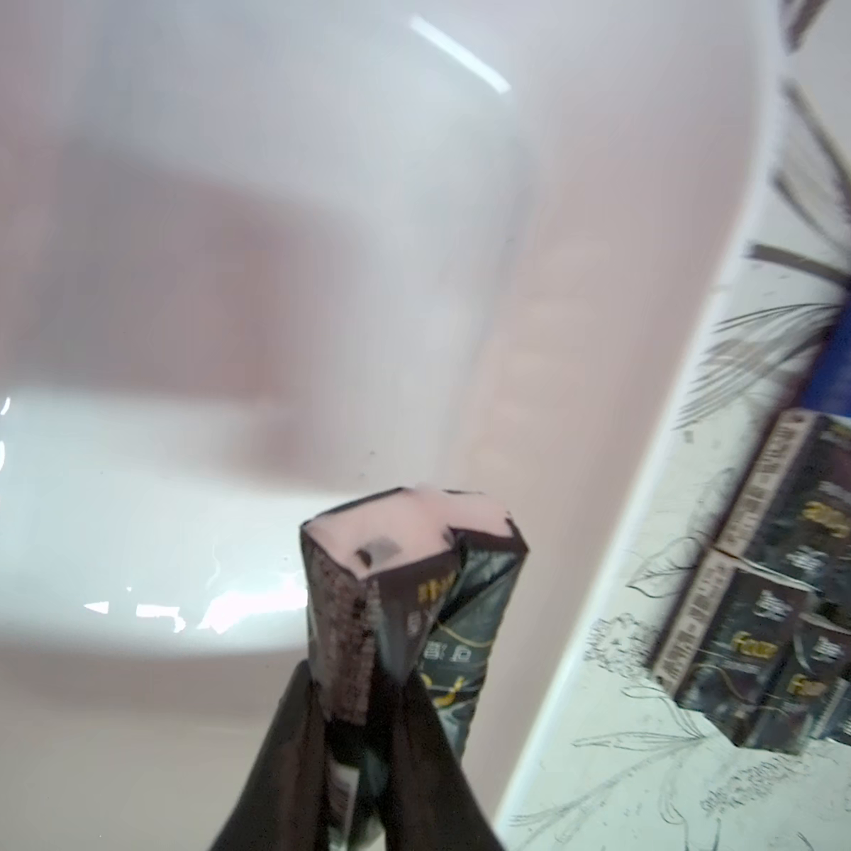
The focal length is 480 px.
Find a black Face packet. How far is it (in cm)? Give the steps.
Position in the image: (827, 645)
Endpoints: (772, 749), (835, 626)
Apparent size = √((835 − 772)² + (749 − 626)²) = 138 px
Physical size ≈ 6.1 cm
Depth = focal length × physical size / apparent size = 480 × 6.1 / 138 = 21.2 cm
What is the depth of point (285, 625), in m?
0.164
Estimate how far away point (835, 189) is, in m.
0.184
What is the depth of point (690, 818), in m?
0.257
